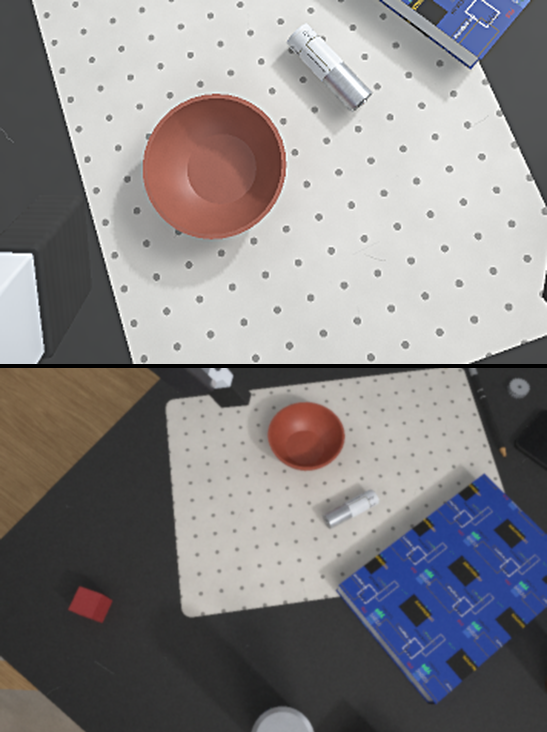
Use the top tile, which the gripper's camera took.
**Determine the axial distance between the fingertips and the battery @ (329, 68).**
264mm.

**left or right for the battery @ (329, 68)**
Right.

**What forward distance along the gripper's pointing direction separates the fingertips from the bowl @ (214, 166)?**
254mm.

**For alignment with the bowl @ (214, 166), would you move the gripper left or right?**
Left.

